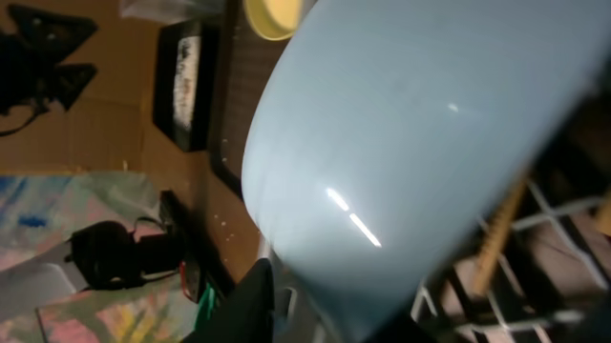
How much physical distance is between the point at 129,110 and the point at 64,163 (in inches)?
9.12

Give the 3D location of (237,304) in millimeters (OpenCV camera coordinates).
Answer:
(-14, 28, 65)

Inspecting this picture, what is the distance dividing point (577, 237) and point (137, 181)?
109.8 centimetres

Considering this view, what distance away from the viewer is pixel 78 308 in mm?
1046

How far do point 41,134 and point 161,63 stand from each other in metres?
0.486

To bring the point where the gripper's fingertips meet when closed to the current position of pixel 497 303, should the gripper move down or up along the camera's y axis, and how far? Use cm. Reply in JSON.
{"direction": "down", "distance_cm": 2.5}

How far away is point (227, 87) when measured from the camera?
0.420m

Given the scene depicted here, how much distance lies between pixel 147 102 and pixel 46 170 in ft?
1.099

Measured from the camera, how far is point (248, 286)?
0.073m

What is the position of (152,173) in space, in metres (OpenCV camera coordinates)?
(-0.410, 0.011, 0.841)

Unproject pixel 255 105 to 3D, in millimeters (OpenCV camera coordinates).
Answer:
(-55, -75, 358)

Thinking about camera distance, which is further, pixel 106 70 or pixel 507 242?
pixel 106 70

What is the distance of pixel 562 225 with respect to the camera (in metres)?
0.125

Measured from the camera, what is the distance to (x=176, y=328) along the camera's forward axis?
127.9 centimetres

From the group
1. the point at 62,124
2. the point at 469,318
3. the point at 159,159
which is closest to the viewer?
the point at 469,318

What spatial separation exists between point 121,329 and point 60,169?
2.176 ft

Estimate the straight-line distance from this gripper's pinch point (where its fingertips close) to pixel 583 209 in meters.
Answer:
0.120

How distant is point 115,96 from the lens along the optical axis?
35.02 inches

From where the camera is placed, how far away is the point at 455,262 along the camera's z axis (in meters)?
0.171

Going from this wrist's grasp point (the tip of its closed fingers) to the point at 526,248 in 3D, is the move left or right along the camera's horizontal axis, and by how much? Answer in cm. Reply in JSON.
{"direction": "right", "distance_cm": 10.7}

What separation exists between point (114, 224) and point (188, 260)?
0.415ft

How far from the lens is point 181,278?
0.495 meters

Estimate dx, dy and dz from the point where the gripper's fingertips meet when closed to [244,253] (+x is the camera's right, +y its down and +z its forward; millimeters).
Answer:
(-72, 70, 291)

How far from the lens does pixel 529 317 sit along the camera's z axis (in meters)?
0.133

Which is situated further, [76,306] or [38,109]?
[76,306]

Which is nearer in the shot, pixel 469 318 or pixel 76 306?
pixel 469 318

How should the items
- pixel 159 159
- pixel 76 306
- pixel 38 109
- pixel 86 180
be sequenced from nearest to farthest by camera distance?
pixel 38 109 < pixel 159 159 < pixel 86 180 < pixel 76 306
